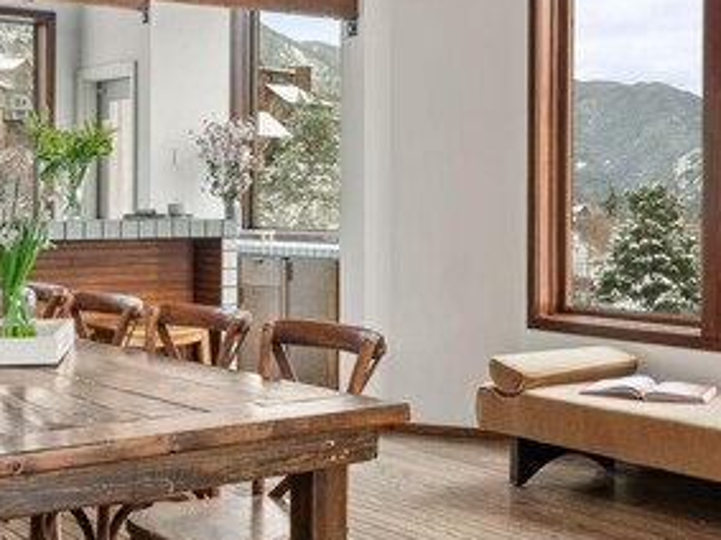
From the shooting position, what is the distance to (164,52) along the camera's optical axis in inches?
337

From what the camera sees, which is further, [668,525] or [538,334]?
[538,334]

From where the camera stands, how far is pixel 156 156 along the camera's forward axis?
8.56 meters

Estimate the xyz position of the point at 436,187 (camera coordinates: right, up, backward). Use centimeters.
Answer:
(41, 45, -646)

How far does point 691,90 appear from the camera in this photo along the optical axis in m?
5.60

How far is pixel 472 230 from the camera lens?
6.38m

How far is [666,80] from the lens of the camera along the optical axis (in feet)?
18.8

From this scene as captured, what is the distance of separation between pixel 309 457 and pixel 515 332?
12.7ft

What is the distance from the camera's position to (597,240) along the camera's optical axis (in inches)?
240

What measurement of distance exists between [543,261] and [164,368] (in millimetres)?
3294

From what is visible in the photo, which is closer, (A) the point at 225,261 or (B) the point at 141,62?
(A) the point at 225,261

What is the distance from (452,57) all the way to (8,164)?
404 cm

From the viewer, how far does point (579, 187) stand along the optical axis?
6.21 metres

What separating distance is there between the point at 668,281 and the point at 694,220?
327mm

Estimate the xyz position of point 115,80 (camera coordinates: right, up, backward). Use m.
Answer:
(-1.81, 1.42, -9.12)

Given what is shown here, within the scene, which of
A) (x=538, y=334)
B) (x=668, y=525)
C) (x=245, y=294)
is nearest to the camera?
(x=668, y=525)

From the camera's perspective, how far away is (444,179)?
254 inches

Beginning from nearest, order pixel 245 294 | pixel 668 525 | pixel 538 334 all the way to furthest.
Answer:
1. pixel 668 525
2. pixel 538 334
3. pixel 245 294

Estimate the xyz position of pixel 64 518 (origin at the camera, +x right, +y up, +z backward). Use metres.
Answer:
(-1.19, -1.00, -5.01)

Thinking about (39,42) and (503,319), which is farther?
(39,42)

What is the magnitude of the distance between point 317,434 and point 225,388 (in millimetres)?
409

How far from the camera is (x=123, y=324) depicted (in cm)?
394

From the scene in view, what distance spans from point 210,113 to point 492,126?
3.05m
